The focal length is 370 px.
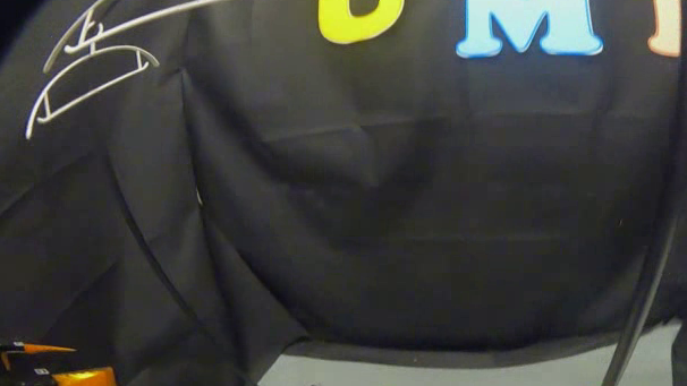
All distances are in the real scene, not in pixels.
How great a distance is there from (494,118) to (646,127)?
38.3 cm

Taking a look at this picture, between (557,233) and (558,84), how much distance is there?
1.519 feet

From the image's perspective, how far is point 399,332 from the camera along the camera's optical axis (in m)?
1.226

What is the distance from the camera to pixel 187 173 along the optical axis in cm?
121.2

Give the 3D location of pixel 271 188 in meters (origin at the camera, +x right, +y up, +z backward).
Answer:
(-0.236, 0.023, -1.161)

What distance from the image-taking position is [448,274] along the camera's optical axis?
103.4 cm

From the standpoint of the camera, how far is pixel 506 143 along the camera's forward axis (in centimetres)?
81.5

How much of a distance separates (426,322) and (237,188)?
0.827 metres

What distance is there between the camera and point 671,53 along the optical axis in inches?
21.15

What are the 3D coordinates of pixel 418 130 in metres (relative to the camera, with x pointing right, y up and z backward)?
(0.182, 0.181, -0.901)

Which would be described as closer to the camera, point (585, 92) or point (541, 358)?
point (585, 92)

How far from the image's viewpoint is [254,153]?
3.703ft

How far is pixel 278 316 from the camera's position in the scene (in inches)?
55.17

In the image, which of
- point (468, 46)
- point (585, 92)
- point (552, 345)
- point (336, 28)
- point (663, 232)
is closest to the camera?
point (663, 232)

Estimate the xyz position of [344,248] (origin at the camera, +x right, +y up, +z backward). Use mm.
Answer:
(0, -194, -1134)

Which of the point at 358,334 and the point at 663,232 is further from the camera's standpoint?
the point at 358,334

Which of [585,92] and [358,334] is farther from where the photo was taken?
[358,334]

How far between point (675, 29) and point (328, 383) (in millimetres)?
1649

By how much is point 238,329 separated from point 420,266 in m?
0.837

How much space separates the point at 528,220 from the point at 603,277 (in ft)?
1.148

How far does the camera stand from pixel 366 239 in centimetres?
108.6

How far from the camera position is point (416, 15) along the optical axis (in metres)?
0.813

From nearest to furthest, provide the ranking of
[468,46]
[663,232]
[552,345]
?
[663,232], [468,46], [552,345]
